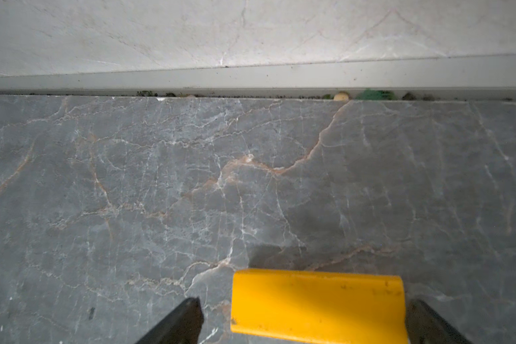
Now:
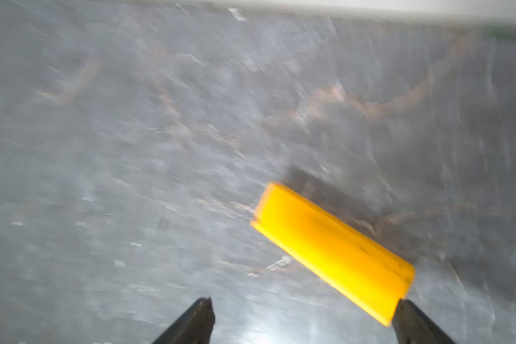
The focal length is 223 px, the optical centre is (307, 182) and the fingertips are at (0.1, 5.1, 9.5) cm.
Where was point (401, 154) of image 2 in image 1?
[306, 209]
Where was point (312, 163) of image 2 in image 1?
[234, 229]
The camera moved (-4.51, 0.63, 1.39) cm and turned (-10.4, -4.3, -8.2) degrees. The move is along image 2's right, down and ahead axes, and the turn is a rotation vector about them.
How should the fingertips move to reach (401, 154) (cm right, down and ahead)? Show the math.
In image 1: (306, 209)
Lens distortion: small
Corrected for the turn = (306, 209) rotated by (10.4, 4.3, 8.2) degrees = (322, 169)
Disparity in x = 322 - 401 = -79 px
Pixels from centre = 322 - 307 = 15 px
Depth = (focal length × move right - pixels from centre × move ahead) / disparity = (223 × (-4.51) - 15 × 1.39) / (-79) = (-1005.73 - 20.85) / (-79) = -1026.58 / (-79) = 13.0 cm
Right of the camera = (x - centre x) × depth / focal length = (401 - 307) × 13.0 / 223 = 5.5 cm
Down from the camera = (y - centre y) × depth / focal length = (154 - 182) × 13.0 / 223 = -1.6 cm
Offset = (right, down, depth) - fingertips = (5.5, -1.6, 13.0) - (0.1, 5.1, 9.5) = (5.4, -6.7, 3.5) cm
If I closed now, would that point be between the fingertips? no
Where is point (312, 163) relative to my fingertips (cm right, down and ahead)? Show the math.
In image 1: (234, 229)
Lens distortion: small
Corrected for the turn = (234, 229) rotated by (10.4, 4.3, 8.2) degrees = (250, 178)
Disparity in x = 250 - 312 = -62 px
Pixels from centre = 250 - 307 = -57 px
Depth = (focal length × move right - pixels from centre × move ahead) / disparity = (223 × (-4.51) - (-57) × 1.39) / (-62) = (-1005.73 - (-79.23)) / (-62) = -926.5 / (-62) = 14.9 cm
Right of the camera = (x - centre x) × depth / focal length = (312 - 307) × 14.9 / 223 = 0.3 cm
Down from the camera = (y - centre y) × depth / focal length = (163 - 182) × 14.9 / 223 = -1.3 cm
Offset = (right, down, depth) - fingertips = (0.3, -1.3, 14.9) - (0.1, 5.1, 9.5) = (0.2, -6.4, 5.4) cm
If I closed now, would that point be between the fingertips? no
